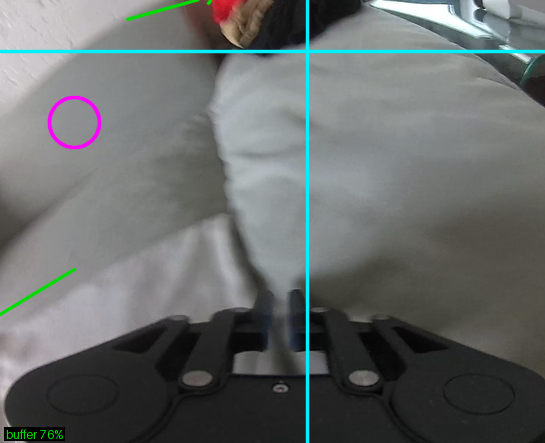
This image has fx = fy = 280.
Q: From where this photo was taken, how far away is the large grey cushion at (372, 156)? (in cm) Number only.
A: 17.2
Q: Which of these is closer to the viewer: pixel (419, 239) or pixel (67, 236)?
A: pixel (419, 239)
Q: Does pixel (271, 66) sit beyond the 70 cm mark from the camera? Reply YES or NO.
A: NO.
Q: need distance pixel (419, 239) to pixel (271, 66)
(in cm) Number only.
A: 28.5
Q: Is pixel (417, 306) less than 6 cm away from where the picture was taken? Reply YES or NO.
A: NO.
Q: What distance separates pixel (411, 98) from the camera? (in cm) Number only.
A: 17.5
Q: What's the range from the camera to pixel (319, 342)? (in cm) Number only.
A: 9.2
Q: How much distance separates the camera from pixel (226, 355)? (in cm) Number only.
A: 7.0
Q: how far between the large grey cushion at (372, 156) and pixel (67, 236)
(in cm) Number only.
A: 42.8
